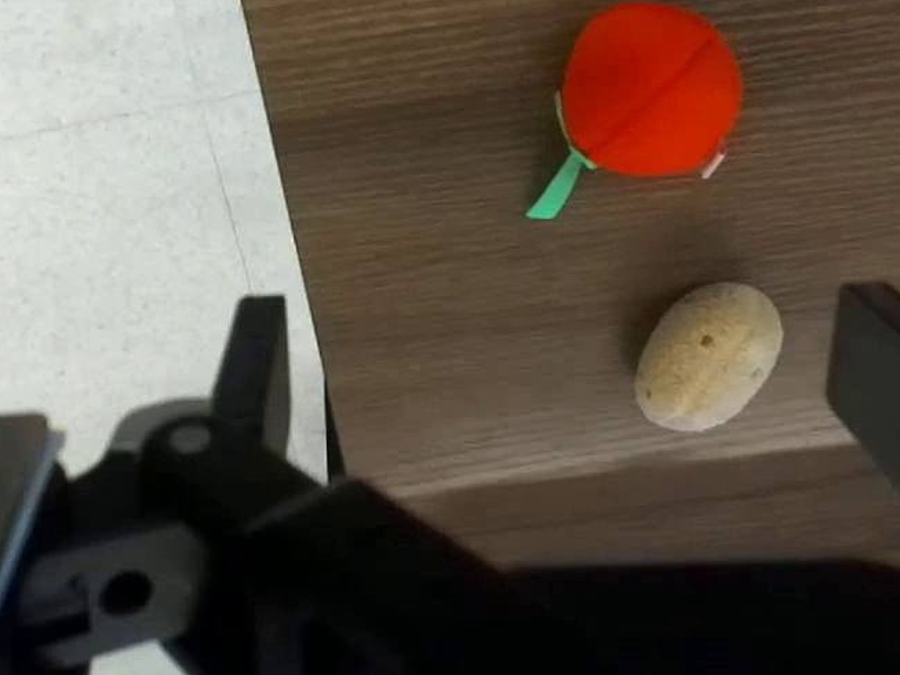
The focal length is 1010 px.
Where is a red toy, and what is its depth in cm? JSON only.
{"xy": [651, 90], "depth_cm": 31.7}
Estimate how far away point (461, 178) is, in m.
0.36
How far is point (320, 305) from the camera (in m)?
0.37
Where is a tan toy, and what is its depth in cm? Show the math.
Pixel: (707, 357)
Endpoints: (661, 428), (754, 288)
Size in pixels = sqrt((754 - 661)**2 + (428 - 288)**2) = 168 px
Real size ~ 5.9 cm
Depth = focal length * real size / size in pixels = 1010 * 5.9 / 168 = 35.5 cm
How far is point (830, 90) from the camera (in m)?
0.35
